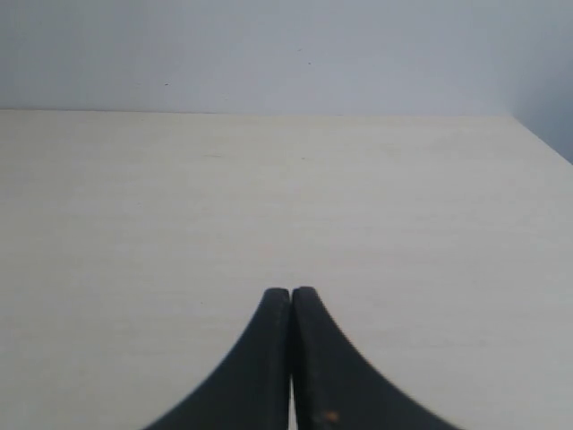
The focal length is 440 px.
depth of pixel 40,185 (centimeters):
48.7
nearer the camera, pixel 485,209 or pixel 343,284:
pixel 343,284
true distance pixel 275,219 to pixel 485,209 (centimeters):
23.7
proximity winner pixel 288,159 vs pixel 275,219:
pixel 275,219
